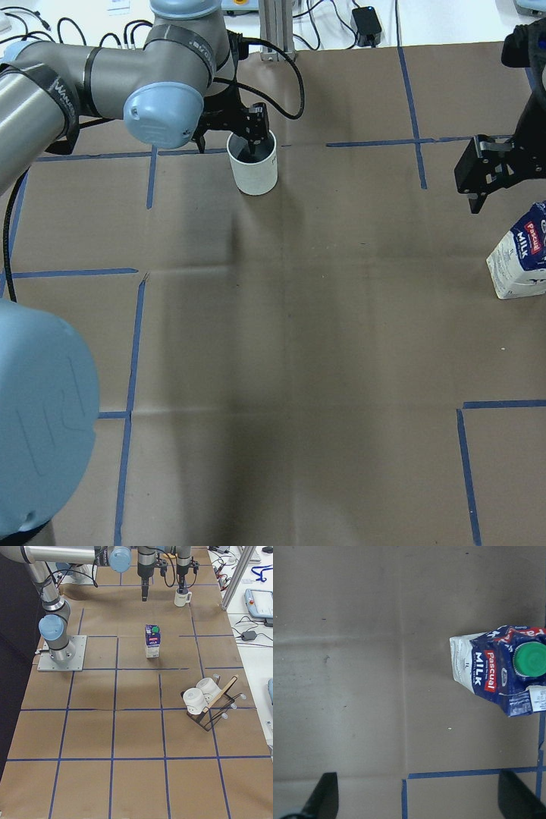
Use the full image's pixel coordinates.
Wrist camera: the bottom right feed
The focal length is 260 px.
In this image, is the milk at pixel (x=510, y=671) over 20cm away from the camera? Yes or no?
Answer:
Yes
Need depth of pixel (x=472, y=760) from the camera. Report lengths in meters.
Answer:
About 0.462m
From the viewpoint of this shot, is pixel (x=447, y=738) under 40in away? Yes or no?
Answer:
Yes
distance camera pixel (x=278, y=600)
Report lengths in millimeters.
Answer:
About 398mm
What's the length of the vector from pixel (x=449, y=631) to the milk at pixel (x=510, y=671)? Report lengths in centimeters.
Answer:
About 19.1cm
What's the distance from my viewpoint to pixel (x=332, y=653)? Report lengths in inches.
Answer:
About 16.4in
